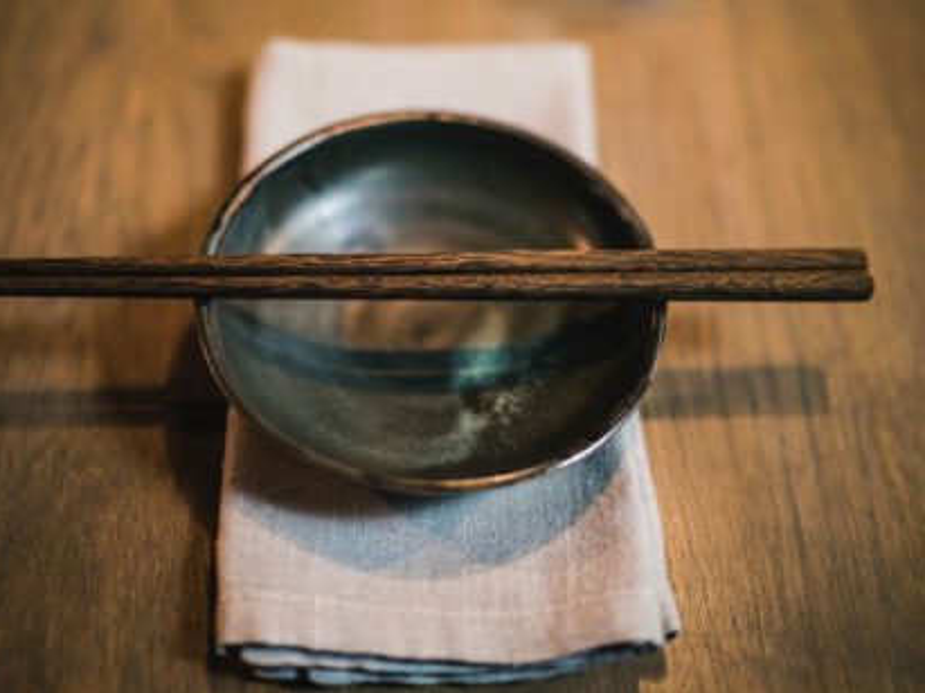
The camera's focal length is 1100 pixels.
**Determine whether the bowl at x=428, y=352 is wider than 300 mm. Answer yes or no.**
No

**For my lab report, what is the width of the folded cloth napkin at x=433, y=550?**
100 mm

